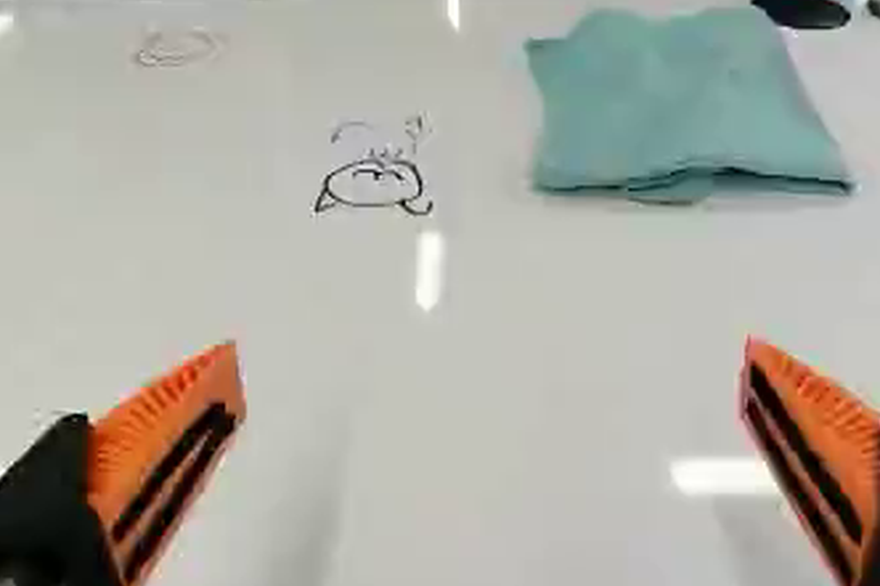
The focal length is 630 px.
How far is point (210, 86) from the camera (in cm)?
49.4
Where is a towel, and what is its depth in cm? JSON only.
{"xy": [677, 104], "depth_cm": 41.8}
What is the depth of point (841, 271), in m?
0.334
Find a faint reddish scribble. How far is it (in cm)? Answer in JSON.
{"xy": [178, 51], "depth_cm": 54.1}
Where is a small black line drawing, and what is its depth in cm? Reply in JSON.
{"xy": [375, 181], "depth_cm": 39.3}
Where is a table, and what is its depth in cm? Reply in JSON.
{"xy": [139, 330], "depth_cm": 30.0}
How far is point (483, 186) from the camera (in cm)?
39.0
